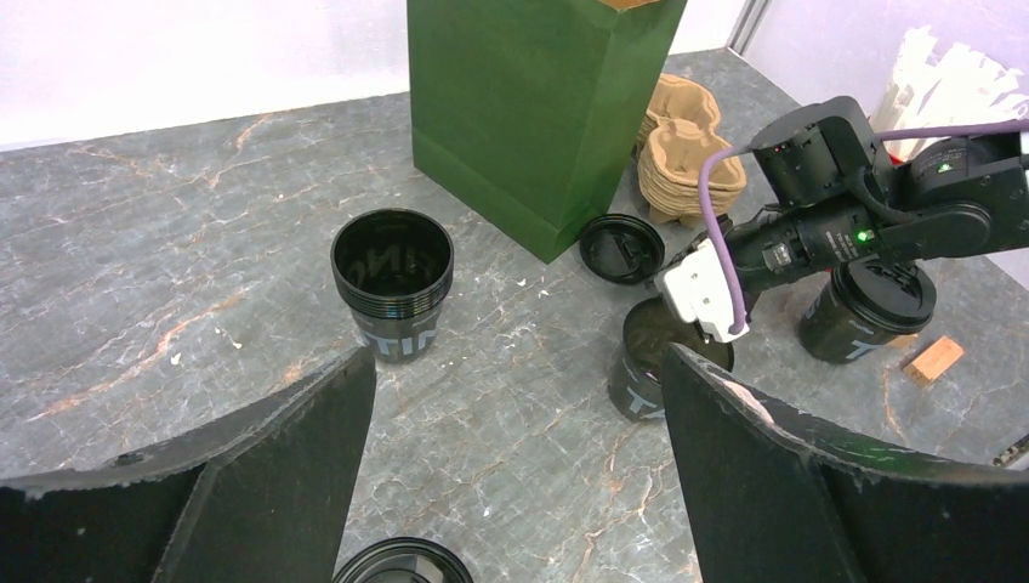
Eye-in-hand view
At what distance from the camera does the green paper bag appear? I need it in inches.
Its depth is about 16.2 inches.
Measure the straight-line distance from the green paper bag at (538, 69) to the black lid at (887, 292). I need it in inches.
Close to 14.2 inches.
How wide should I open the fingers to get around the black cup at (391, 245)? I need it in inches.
3.1 inches, roughly.
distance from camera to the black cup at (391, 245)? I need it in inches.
It's about 17.0 inches away.
